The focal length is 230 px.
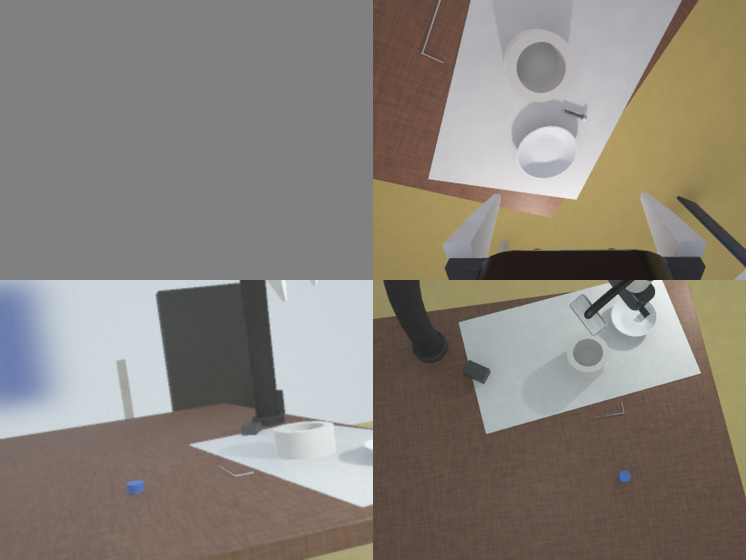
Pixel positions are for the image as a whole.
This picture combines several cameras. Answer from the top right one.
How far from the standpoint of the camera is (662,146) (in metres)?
1.812

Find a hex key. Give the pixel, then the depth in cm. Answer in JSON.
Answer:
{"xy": [429, 32], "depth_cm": 32.0}

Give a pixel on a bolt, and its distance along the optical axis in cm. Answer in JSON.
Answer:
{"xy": [576, 115], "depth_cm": 44.0}

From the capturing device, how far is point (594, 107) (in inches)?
17.84

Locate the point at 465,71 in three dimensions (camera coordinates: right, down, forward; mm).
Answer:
(-150, -110, 359)

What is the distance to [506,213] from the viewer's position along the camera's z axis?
5.637ft

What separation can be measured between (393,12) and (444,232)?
1.685m

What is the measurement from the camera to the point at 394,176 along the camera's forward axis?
41.4 cm

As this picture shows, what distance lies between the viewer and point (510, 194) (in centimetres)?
50.4

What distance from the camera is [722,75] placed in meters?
1.628

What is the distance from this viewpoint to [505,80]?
1.253 ft

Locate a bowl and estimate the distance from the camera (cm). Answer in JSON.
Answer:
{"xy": [547, 152], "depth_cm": 47.0}

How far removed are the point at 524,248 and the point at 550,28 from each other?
6.408 feet

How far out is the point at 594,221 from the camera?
6.677 ft

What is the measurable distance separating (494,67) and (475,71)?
0.097ft

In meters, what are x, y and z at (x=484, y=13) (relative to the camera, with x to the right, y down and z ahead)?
(-0.110, -0.187, 0.327)
